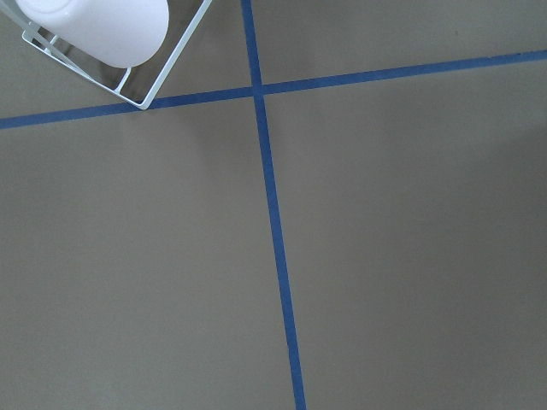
Input: What is the distance between the camera and the spot at pixel 114,335, in metres?
Output: That's 0.380m.
Input: What is the distance between the camera and the spot at pixel 227,125, in metres?
Output: That's 0.389m.
Input: What is the distance between the camera and the spot at pixel 32,107, in metres?
Output: That's 0.384m.
Input: What is the distance between the camera and the spot at pixel 161,150, in metres?
Output: That's 0.386m.
